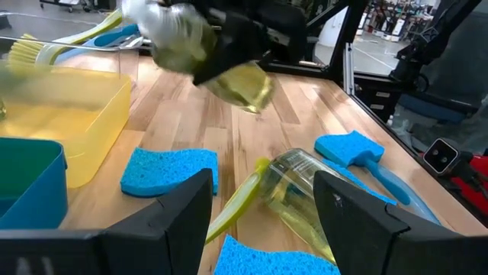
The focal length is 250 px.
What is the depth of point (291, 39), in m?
0.22
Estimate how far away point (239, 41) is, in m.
0.23
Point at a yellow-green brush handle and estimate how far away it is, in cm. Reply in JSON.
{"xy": [237, 200], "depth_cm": 28.3}
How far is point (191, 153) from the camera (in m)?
0.34
